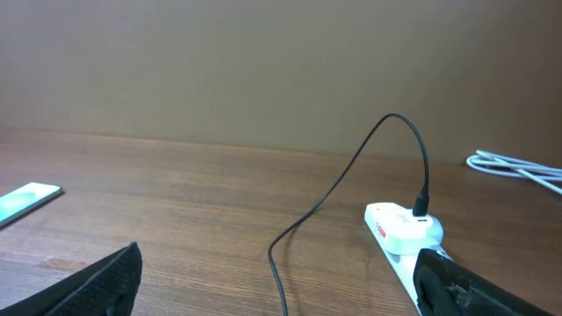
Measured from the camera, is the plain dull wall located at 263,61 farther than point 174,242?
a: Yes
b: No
a
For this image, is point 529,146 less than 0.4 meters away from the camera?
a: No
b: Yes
a
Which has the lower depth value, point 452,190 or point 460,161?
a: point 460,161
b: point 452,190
b
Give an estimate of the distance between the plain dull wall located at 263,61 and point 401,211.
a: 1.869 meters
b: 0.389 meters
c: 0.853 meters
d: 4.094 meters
b
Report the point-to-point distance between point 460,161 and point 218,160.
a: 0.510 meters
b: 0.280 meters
a
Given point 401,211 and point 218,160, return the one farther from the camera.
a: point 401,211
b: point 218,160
b
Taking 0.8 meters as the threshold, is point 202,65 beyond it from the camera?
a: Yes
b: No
b
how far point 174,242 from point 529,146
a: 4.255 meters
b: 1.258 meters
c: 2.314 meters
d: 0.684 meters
d
